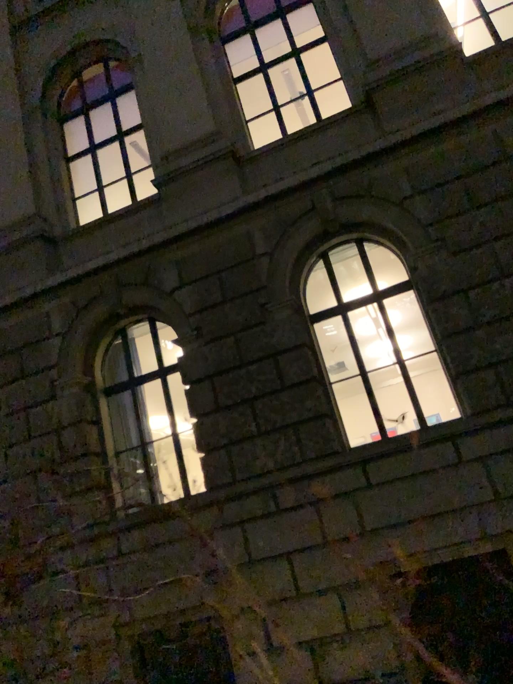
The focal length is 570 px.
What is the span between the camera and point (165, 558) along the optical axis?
1.43m

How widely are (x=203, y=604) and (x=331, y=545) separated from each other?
475mm

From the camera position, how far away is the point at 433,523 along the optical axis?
0.90 metres

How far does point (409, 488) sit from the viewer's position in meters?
1.16

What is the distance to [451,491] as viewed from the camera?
1.27 m

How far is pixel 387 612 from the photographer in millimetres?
965

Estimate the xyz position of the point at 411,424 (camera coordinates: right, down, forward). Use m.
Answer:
(0.40, 0.23, 1.48)

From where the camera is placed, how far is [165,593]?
4.85ft

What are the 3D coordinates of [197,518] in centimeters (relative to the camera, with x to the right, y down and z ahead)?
(-13, 43, 133)

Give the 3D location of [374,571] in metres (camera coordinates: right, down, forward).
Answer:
(0.20, 0.40, 0.97)

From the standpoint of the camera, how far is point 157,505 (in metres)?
1.35

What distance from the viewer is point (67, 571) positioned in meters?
1.40

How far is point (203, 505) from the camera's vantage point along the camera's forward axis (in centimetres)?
133

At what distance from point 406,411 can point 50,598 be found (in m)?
0.99
